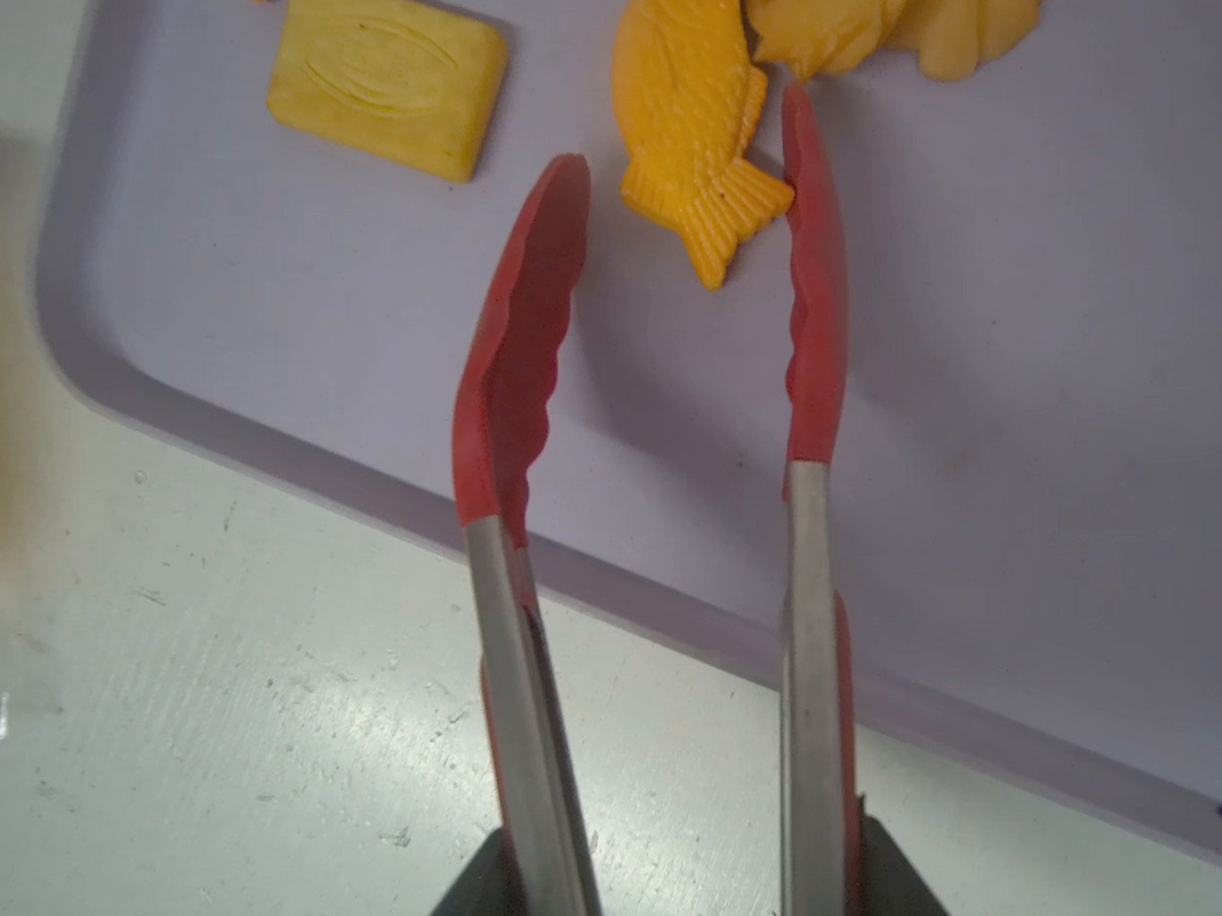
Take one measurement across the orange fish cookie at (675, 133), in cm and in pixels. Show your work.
True size ~ 3.1 cm
Opposite edges: (625, 144), (759, 115)
Size in pixels = sqrt((759 - 625)**2 + (144 - 115)**2) = 137 px
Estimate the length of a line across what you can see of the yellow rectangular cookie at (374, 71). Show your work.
True size ~ 5.6 cm
Opposite edges: (280, 41), (493, 110)
Size in pixels = sqrt((493 - 280)**2 + (110 - 41)**2) = 224 px
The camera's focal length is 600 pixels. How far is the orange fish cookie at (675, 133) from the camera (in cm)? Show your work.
Distance from the camera = focal length * true size / size in pixels = 600 * 3.1 / 137 = 13.6 cm
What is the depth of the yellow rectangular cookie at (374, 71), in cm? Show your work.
Distance from the camera = focal length * true size / size in pixels = 600 * 5.6 / 224 = 15.0 cm
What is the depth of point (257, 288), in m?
0.168
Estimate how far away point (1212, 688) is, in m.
0.144
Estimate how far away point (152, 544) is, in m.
0.175
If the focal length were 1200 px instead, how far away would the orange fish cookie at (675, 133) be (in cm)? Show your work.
Distance from the camera = focal length * true size / size in pixels = 1200 * 3.1 / 137 = 27.2 cm
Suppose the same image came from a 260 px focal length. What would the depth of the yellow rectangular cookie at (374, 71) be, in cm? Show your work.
Distance from the camera = focal length * true size / size in pixels = 260 * 5.6 / 224 = 6.5 cm
